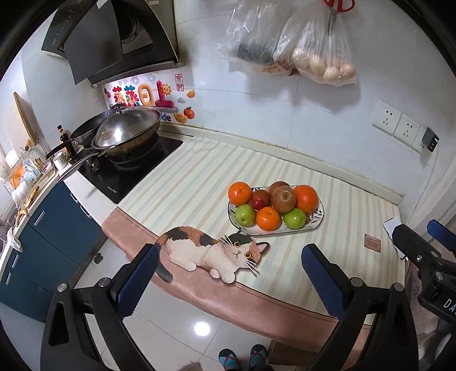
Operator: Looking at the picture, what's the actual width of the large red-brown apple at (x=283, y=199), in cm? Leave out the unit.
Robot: 6.3
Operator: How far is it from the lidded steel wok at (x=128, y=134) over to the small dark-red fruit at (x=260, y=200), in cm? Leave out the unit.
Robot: 50.3
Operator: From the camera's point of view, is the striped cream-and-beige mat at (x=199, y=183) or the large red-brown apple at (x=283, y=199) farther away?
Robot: striped cream-and-beige mat
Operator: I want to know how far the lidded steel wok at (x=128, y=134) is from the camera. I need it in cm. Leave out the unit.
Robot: 52.7
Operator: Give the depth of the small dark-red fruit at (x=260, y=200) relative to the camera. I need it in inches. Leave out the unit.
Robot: 17.3
